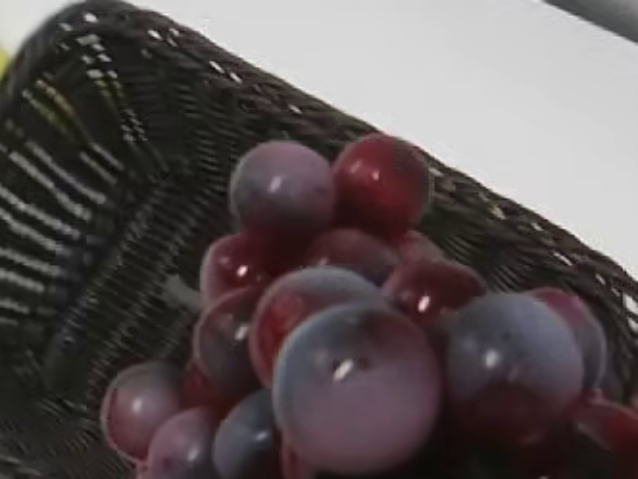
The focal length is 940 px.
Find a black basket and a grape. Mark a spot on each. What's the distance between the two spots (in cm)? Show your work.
Black basket: pixel (22, 281), depth ≈ 46.5 cm
Grape: pixel (387, 358), depth ≈ 10.5 cm
Difference in the image plane ≈ 19.7 cm
Depth difference = 46.5 − 10.5 = 36.0 cm
Distance = √(difference in the image plane² + depth difference²) = √(19.7² + 36.0²) = 41.0 cm
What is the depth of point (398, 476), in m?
0.110
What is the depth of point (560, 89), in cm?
47.5
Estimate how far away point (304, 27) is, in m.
0.505
